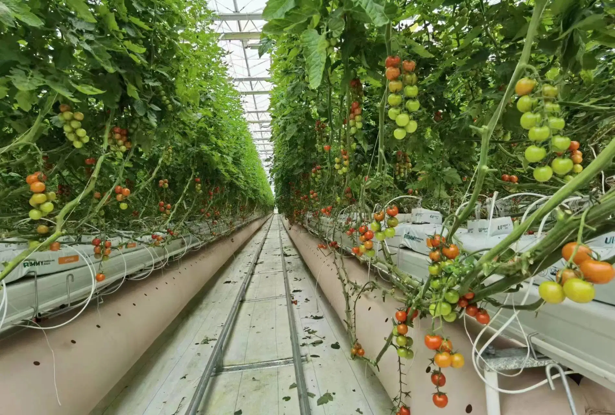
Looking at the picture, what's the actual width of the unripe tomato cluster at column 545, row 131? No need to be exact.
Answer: I'd put it at 0.09 m.
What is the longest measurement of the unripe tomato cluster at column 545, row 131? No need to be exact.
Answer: Looks like 0.25 m.
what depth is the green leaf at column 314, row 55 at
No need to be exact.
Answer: It's 1.01 m away.
